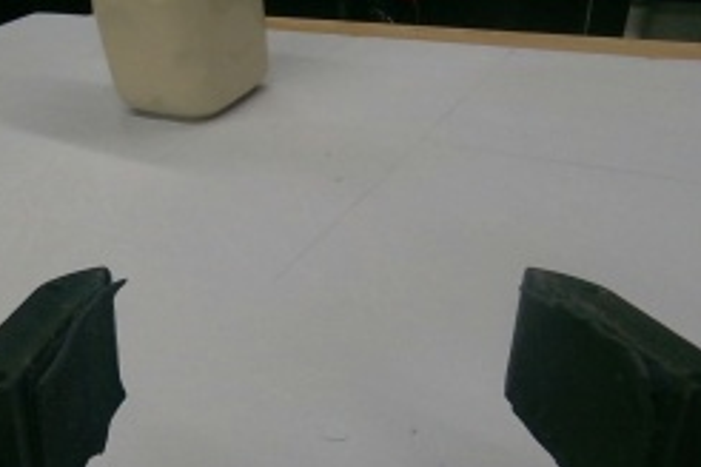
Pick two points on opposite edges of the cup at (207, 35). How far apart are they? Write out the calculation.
Physical size: about 9.7 cm
Opposite edges: (101, 35), (266, 35)
Size in pixels = 266 - 101 = 165 px
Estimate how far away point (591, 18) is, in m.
1.445
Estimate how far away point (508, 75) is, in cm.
36.9
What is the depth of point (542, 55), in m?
0.390
